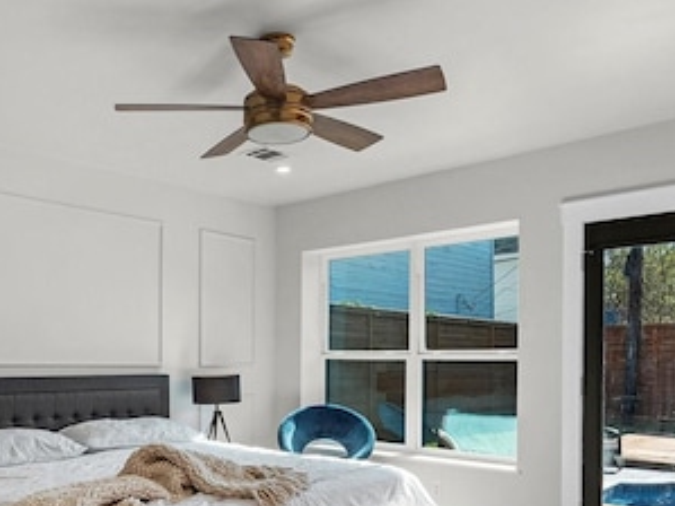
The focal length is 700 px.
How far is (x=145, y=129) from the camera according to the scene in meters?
4.07

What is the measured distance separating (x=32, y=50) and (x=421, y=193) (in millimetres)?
3106

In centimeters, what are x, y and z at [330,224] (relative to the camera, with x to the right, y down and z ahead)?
(-9, -21, 592)

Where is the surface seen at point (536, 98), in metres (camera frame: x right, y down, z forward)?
(0.98, -0.76, 3.97)

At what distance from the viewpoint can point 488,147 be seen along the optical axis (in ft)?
15.8

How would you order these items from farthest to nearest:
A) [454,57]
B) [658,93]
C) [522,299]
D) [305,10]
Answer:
[522,299]
[658,93]
[454,57]
[305,10]

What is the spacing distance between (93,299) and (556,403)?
3.13m

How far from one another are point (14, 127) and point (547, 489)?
13.0 ft

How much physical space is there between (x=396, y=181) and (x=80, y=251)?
2.42m

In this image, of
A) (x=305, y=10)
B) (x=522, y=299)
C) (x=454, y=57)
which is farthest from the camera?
(x=522, y=299)

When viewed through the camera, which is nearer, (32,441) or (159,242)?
(32,441)

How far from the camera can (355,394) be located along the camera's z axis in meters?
5.91

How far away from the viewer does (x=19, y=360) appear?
4.17 m

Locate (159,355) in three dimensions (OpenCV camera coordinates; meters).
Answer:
(-1.35, 0.77, 5.09)

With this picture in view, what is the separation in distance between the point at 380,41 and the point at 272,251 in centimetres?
330

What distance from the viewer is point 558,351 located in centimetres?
466

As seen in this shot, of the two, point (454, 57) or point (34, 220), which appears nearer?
point (454, 57)

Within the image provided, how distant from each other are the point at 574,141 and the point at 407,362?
77.6 inches

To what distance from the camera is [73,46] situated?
9.86 feet

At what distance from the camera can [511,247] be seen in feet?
17.1

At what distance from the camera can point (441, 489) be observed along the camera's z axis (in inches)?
199

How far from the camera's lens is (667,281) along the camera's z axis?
4.39 meters

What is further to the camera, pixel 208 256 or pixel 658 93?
pixel 208 256
